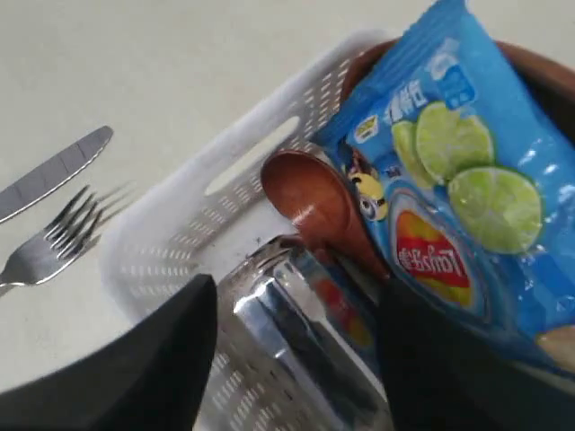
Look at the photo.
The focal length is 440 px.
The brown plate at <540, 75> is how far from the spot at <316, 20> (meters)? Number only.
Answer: 0.188
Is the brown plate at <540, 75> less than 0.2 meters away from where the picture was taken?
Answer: Yep
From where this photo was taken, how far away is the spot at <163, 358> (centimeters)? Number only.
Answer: 7.5
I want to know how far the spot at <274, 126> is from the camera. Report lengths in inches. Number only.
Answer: 7.3
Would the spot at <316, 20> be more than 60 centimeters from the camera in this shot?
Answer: Nope
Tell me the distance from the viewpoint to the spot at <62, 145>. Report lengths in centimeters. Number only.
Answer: 26.7
